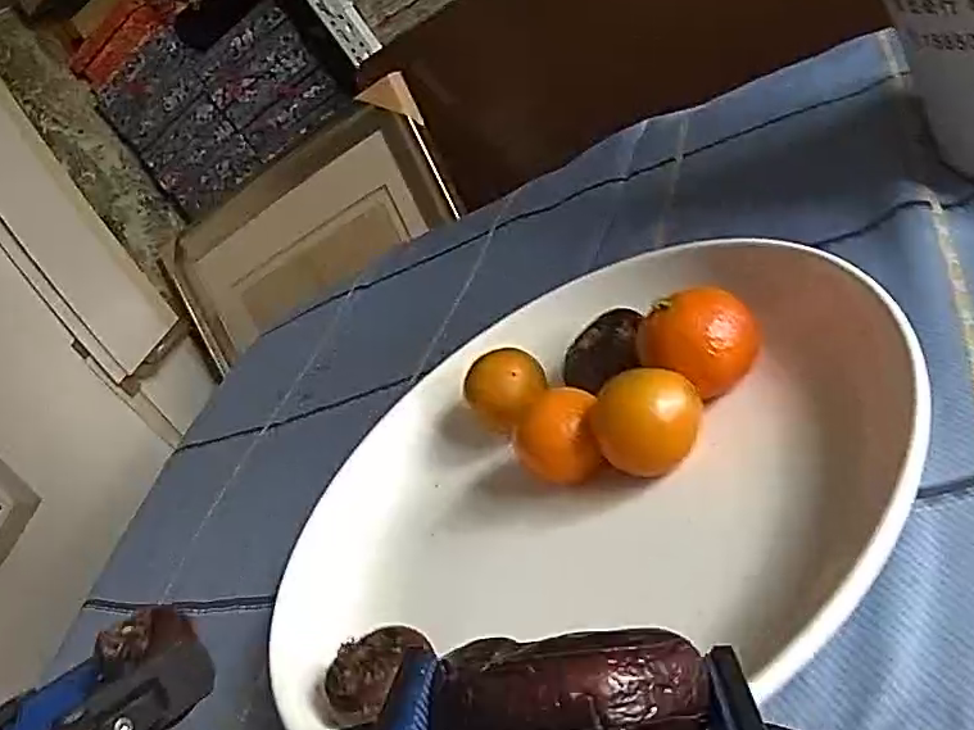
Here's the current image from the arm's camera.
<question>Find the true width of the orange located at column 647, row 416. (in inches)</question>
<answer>1.5</answer>
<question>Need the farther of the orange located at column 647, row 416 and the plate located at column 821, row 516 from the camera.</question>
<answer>orange</answer>
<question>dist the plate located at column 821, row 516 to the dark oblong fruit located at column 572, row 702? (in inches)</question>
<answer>5.8</answer>
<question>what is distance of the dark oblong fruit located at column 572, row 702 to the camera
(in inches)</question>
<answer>4.1</answer>
